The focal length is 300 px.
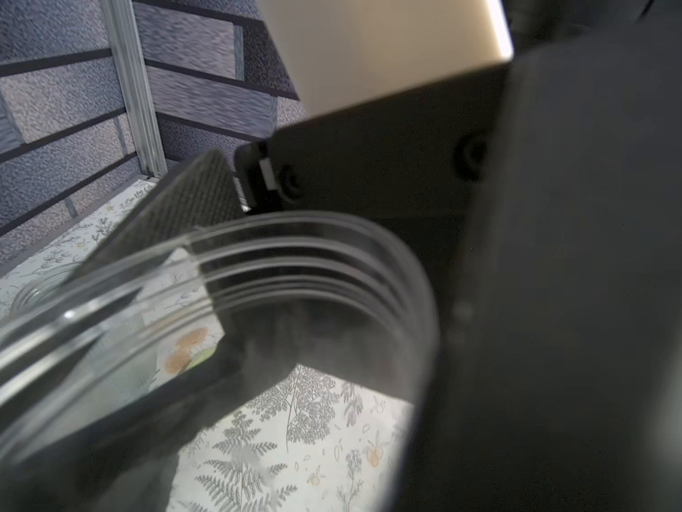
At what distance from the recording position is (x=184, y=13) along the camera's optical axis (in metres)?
0.49

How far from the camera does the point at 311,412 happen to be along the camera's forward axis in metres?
0.34

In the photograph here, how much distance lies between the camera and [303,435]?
1.040ft

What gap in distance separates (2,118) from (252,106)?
356mm

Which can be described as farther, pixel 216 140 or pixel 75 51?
pixel 216 140

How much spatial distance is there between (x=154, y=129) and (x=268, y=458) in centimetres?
63.5

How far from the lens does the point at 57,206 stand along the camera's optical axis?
478 mm

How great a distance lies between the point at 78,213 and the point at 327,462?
571mm

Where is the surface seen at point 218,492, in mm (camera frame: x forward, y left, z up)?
(268, 111, -199)

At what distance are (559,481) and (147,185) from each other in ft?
2.34

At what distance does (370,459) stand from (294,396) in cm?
9.9

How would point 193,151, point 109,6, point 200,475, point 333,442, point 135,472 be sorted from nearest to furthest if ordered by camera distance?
point 135,472, point 200,475, point 333,442, point 109,6, point 193,151

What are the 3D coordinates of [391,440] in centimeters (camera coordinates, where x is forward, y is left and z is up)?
(33.2, -5.2, -18.5)

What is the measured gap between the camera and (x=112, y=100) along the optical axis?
1.774 ft

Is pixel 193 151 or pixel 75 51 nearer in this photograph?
pixel 75 51

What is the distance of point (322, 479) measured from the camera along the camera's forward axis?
0.29 metres

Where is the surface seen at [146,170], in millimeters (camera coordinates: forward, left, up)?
(650, 434, 179)

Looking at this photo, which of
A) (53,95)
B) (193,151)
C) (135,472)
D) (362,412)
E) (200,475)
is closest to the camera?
(135,472)

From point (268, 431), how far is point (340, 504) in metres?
0.09

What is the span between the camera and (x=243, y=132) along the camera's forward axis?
0.60m

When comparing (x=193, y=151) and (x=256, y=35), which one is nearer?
(x=256, y=35)

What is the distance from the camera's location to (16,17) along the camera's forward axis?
0.37 metres

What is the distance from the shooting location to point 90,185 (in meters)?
0.53
